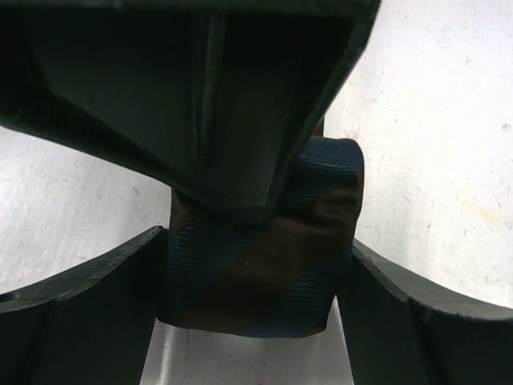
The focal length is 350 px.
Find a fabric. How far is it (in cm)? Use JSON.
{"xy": [253, 276], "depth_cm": 10.3}
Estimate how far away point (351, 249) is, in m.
0.110
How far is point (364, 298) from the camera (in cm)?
10.0
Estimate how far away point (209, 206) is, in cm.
9.6
